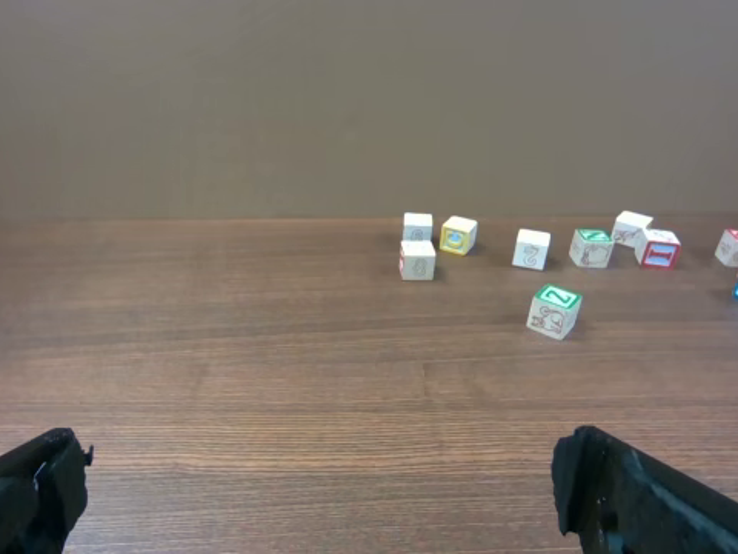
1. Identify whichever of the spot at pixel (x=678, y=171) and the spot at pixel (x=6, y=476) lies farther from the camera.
The spot at pixel (x=678, y=171).
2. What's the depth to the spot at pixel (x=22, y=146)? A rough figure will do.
21 inches.
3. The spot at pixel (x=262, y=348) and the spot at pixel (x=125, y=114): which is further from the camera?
The spot at pixel (x=125, y=114).
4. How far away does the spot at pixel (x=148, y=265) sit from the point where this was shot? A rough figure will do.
19 inches.
